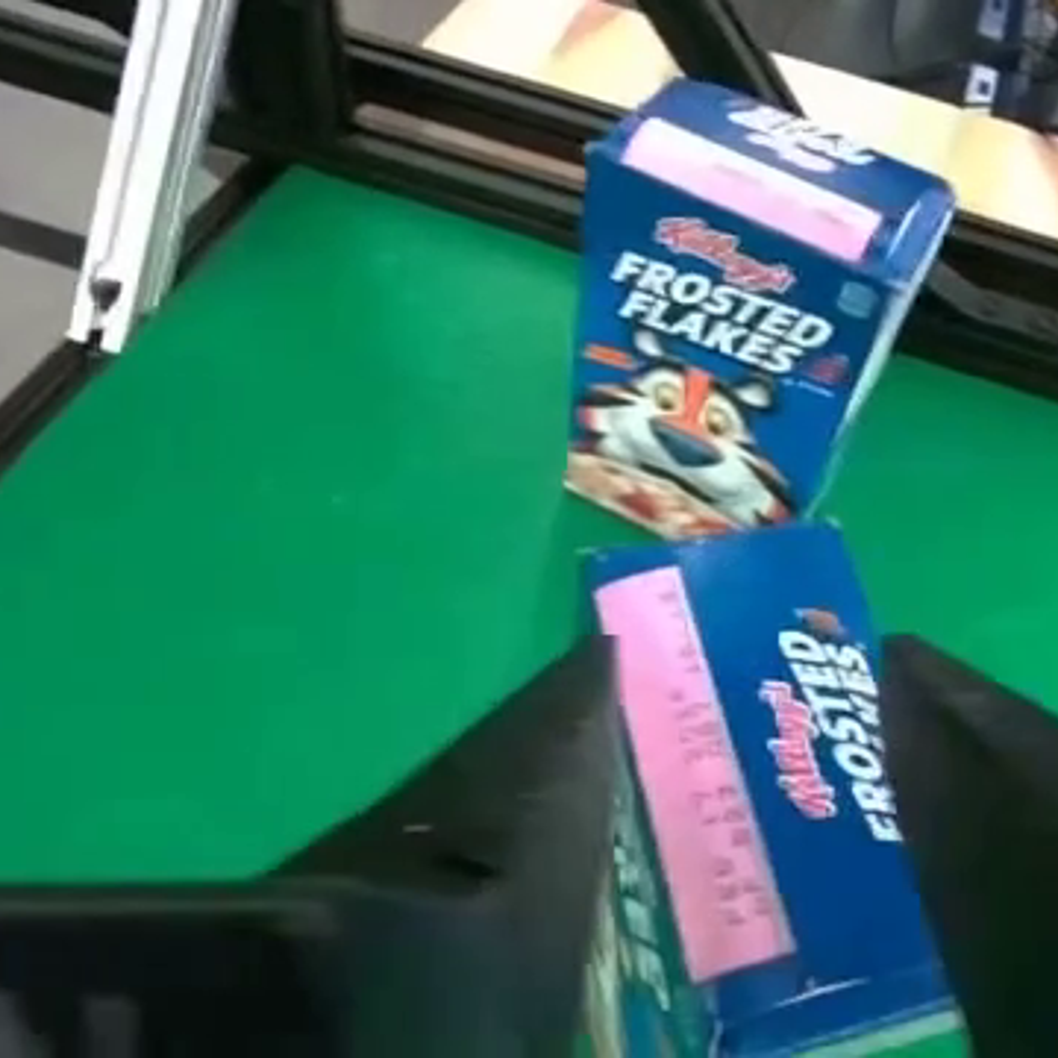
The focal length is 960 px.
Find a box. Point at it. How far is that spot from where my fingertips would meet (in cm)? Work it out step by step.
Where the fingertips would meet: pixel (768, 686), depth ≈ 10.9 cm
Box: pixel (759, 230), depth ≈ 19.6 cm
Forward = object depth − fingertip depth = 19.6 − 10.9 = 8.7 cm
Right of the fingertips ≈ 0.7 cm
Down from the fingertips ≈ -7.9 cm
Total distance = √(forward² + right² + down²) = √(8.7² + 0.7² + (-7.9)²) = 11.8 cm
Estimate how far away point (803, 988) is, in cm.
10.9
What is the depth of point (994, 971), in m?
0.08
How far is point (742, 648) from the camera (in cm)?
13.2
